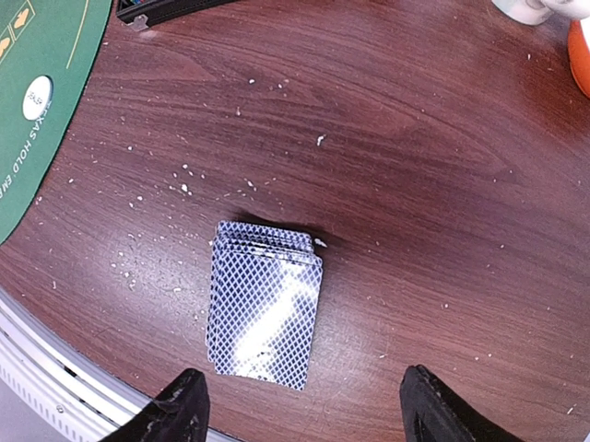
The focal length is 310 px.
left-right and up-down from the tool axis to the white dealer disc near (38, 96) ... 27.0 centimeters to the left; 11.3 centimeters up
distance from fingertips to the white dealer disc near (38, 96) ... 35.2 centimeters
